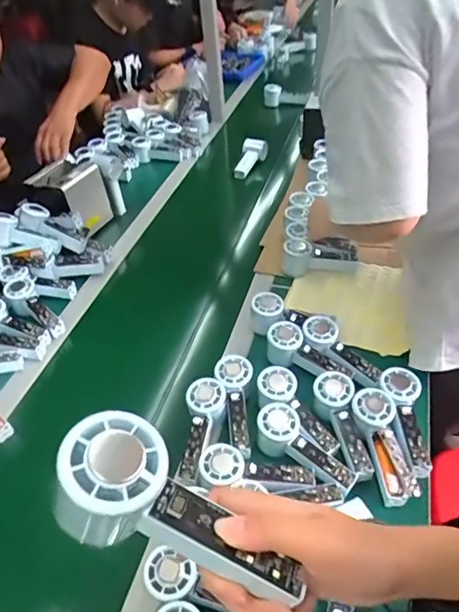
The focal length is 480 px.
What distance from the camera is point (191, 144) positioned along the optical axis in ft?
4.420

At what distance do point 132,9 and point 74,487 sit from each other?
5.573 feet

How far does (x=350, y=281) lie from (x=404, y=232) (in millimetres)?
323

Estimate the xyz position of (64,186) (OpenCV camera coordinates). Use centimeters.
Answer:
(-35.3, -25.6, 102.8)

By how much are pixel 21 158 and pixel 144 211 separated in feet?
1.132

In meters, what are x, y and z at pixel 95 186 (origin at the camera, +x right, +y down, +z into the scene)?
(-0.309, -0.276, 1.106)

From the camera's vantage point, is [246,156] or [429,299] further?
[246,156]

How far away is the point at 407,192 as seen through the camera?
58.3cm

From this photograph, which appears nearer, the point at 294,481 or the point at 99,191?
the point at 294,481

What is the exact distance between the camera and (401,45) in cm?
53.5

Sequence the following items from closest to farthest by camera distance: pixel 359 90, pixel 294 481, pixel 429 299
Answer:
pixel 359 90
pixel 294 481
pixel 429 299

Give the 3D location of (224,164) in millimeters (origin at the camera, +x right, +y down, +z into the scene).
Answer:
(-17, -450, 1527)

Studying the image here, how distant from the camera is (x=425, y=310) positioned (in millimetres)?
747

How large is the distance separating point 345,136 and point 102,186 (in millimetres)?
691

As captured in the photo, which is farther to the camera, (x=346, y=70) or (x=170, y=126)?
(x=170, y=126)

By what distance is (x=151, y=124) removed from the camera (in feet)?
4.604

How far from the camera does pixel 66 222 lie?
40.01 inches

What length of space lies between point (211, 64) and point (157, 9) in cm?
52.5

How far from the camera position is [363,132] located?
561 millimetres

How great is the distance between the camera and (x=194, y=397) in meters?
0.698

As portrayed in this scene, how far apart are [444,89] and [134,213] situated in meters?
0.983

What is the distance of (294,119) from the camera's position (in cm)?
147.5

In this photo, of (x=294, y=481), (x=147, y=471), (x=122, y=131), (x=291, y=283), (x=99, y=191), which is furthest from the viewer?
(x=122, y=131)
